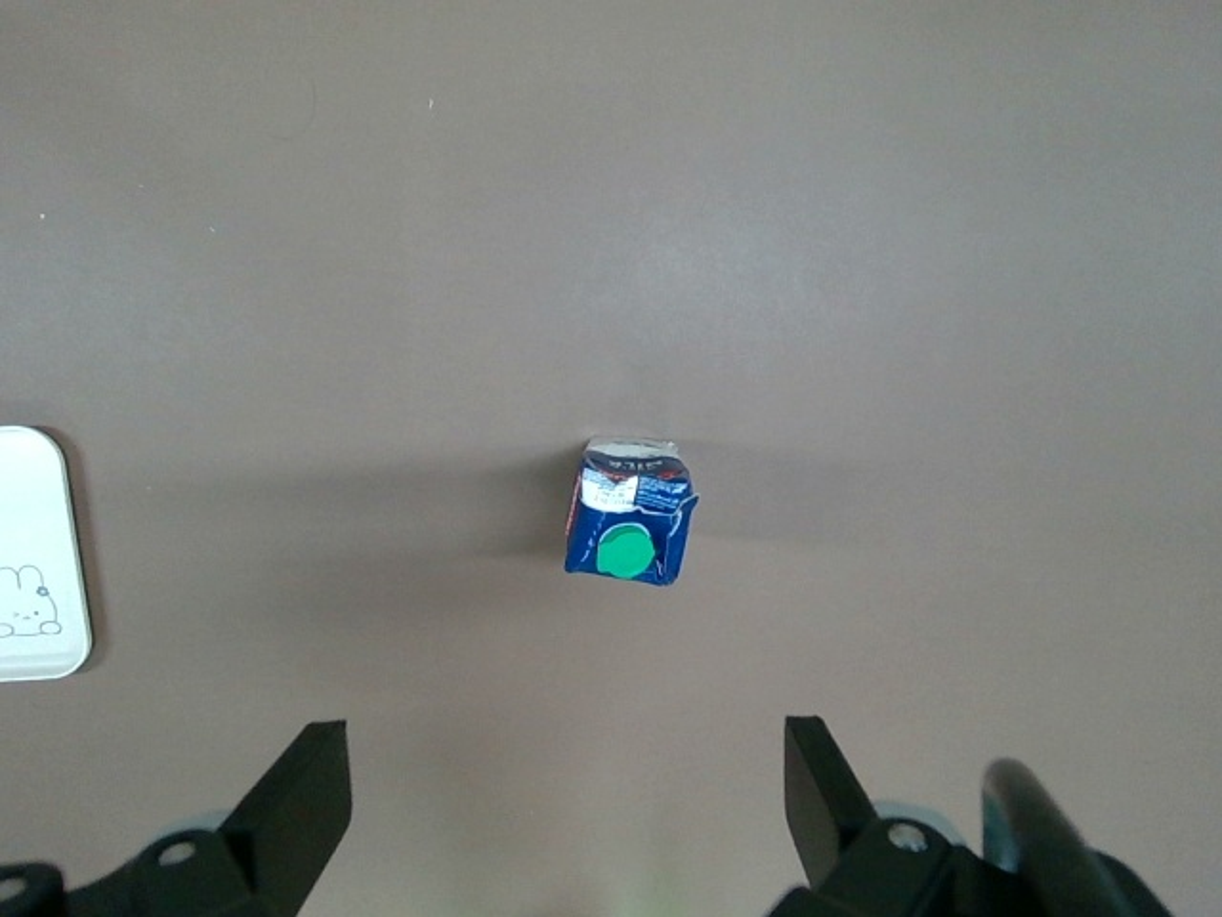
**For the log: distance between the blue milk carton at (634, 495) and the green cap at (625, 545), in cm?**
2.9 centimetres

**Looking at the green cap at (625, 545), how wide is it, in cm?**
3.2 centimetres

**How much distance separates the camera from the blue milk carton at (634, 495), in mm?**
429 millimetres

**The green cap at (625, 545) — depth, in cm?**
43.0 centimetres

